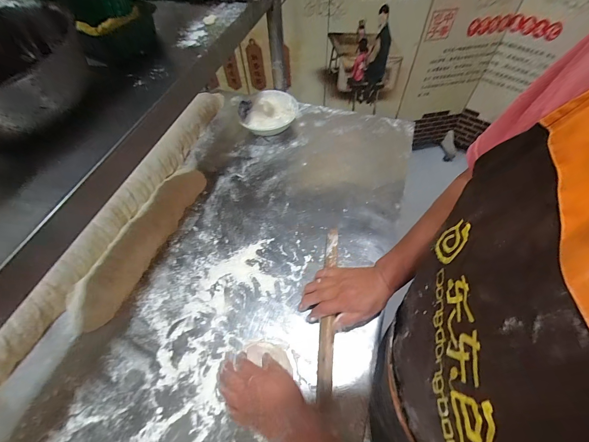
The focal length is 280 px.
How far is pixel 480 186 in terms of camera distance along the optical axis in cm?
25.8

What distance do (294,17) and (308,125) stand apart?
0.511 metres

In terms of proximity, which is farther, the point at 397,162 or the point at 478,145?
the point at 397,162

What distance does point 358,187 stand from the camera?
0.662 metres

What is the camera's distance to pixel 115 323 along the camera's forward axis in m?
0.492

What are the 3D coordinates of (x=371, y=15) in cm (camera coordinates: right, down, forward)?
(27.4, -72.7, 97.8)

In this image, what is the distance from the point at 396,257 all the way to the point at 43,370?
0.601 metres

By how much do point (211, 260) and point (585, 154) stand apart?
1.763 feet

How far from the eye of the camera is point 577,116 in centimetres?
18.4

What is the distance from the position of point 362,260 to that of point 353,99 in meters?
1.081

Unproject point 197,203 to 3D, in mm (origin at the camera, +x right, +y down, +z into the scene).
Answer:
(-222, -40, 631)

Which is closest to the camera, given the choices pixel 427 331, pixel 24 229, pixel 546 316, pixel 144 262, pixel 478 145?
pixel 546 316

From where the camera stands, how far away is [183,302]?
515 mm

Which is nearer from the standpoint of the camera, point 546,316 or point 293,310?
point 546,316

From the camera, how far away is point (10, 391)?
42.9 centimetres

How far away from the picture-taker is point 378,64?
1.199 metres

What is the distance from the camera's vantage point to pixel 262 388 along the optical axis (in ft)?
1.234

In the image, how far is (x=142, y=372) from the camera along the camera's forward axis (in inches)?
17.70

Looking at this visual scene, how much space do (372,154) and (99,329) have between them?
0.690m

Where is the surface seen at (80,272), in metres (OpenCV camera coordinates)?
(-0.400, 0.096, 0.518)

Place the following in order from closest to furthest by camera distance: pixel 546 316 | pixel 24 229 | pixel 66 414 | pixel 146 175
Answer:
pixel 546 316 → pixel 24 229 → pixel 66 414 → pixel 146 175

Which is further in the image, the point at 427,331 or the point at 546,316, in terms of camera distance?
the point at 427,331

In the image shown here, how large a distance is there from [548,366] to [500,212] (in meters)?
0.115
